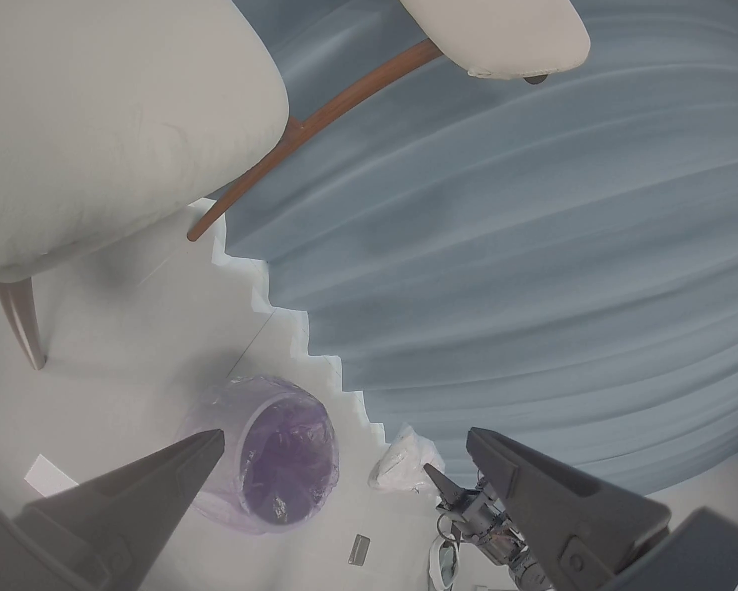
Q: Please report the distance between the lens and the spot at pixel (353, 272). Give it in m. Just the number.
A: 0.553
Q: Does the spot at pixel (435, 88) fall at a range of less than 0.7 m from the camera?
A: Yep
